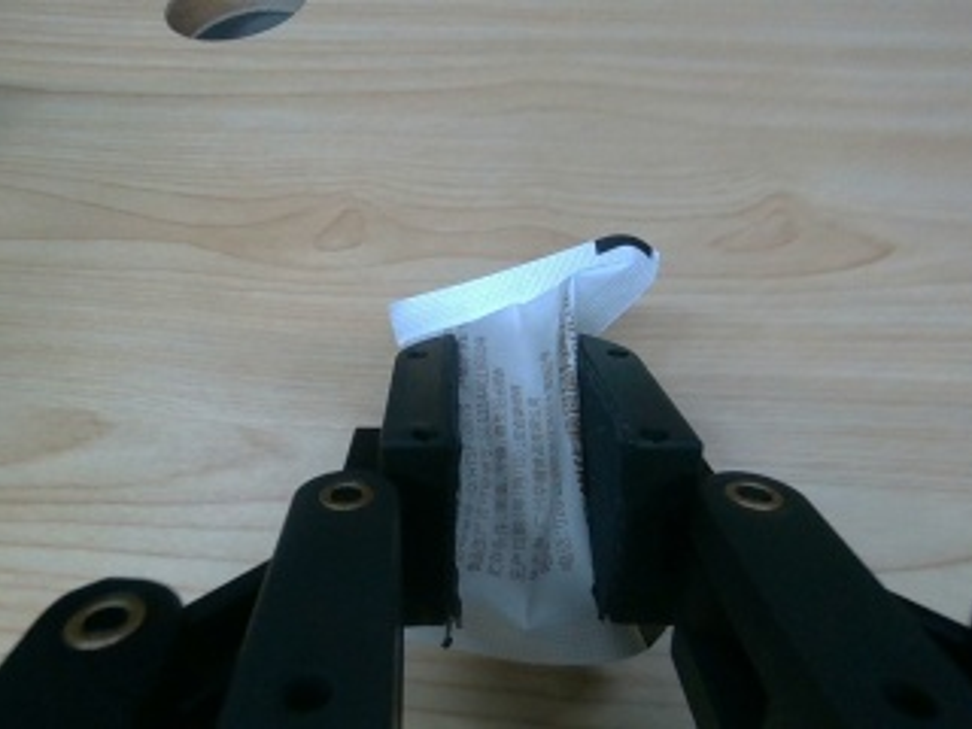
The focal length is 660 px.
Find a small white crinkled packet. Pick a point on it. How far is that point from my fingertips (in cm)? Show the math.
Where the fingertips would meet: at (497, 402), depth ≈ 11.2 cm
Small white crinkled packet: at (514, 314), depth ≈ 9.4 cm
Ahead = object depth - fingertip depth = 9.4 - 11.2 = -1.8 cm
Right of the fingertips ≈ 0.1 cm
Down from the fingertips ≈ -1.4 cm
Straight-line distance = √(ahead² + right² + down²) = √((-1.8)² + 0.1² + (-1.4)²) = 2.3 cm
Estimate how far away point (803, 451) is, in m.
0.12
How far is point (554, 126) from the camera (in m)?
0.18
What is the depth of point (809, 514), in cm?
6.7
